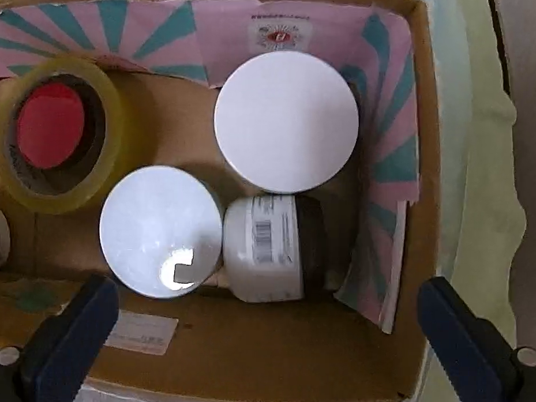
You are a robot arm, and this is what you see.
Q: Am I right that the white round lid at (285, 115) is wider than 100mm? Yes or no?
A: no
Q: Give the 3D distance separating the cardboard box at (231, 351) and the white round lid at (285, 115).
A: ~102mm
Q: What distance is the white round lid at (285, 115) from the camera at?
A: ~152mm
